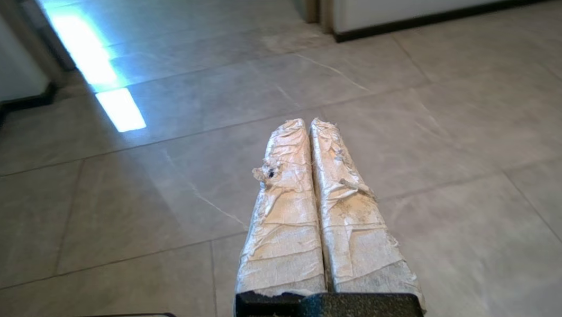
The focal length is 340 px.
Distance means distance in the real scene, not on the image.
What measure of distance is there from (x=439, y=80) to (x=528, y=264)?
0.679m

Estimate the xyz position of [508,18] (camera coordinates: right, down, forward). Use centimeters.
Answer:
(96.9, -59.8, 143.6)

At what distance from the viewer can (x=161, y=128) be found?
46.42 inches

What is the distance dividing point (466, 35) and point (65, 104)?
5.378ft

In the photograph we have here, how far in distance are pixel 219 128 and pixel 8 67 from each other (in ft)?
2.724

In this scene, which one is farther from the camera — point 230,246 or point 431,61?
point 431,61

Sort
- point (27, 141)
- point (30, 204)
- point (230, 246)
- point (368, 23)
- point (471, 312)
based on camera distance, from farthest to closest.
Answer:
point (368, 23)
point (27, 141)
point (30, 204)
point (230, 246)
point (471, 312)

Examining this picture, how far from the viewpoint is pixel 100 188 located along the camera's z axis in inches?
40.56

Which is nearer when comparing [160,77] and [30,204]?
[30,204]

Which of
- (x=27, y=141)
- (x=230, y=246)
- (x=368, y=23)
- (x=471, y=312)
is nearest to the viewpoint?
(x=471, y=312)

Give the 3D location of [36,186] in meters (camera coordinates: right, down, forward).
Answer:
(-0.774, 0.088, 1.061)

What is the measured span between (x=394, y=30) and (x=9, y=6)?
4.801 ft

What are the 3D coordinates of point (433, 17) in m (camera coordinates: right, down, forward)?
(0.648, -0.603, 1.441)

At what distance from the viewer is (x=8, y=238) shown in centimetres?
94.4

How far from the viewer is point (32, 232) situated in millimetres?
949

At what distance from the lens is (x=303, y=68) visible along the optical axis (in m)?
1.327

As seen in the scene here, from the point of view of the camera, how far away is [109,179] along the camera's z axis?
1.052m

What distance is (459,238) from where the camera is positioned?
82.8cm

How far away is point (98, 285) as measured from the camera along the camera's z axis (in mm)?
834

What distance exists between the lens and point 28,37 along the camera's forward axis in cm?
124.3

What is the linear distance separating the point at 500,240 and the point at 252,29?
4.192 ft

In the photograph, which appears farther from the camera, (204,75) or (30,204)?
(204,75)

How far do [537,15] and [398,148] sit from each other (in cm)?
102.7
